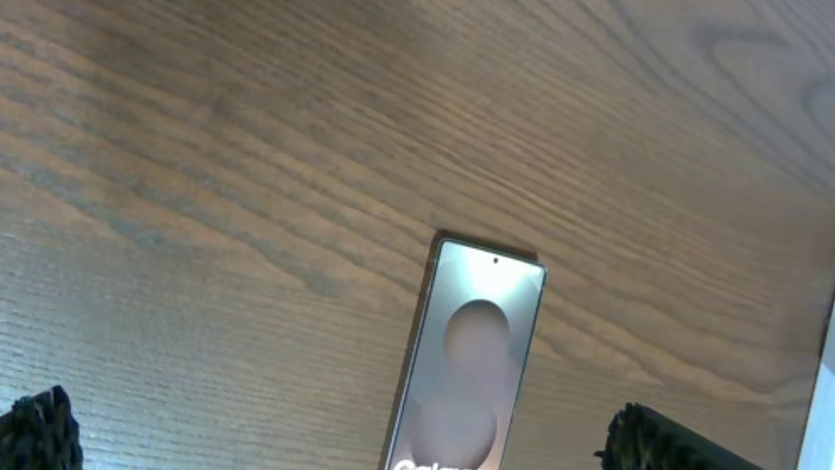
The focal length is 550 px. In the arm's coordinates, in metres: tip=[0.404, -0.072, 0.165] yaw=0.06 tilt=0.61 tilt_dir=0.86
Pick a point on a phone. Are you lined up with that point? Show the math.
Phone: pixel (472, 328)
Where the gripper would land if lowered straight down: (177, 303)
Error right in the image ≈ 0.160 m
Error up in the image ≈ -0.021 m
Image right, in the arm's axes = (cos(yaw), sin(yaw)) = (cos(0.06), sin(0.06)) = (0.998, 0.060)
Image up, in the arm's axes = (-sin(yaw), cos(yaw)) = (-0.060, 0.998)
Move = error right · image right + error up · image up = 0.160 · (0.998, 0.060) + (-0.021) · (-0.060, 0.998) = (0.161, -0.011) m
Target = tip + move = (0.404, -0.072) + (0.161, -0.011) = (0.565, -0.083) m
Distance to move = √(0.161² + (-0.011)²) = 0.161 m
Lined up (within 0.02 m)? 0.161 ≥ 0.02, so no
